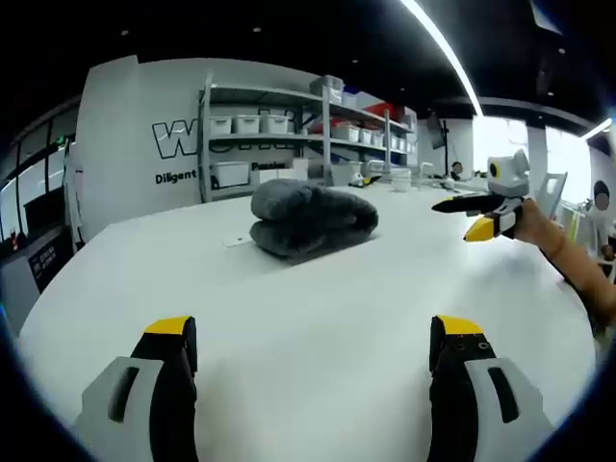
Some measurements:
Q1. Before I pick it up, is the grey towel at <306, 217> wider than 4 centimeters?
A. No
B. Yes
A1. B. Yes

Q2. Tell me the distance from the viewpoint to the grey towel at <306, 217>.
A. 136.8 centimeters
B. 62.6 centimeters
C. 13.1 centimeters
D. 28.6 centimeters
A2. D. 28.6 centimeters

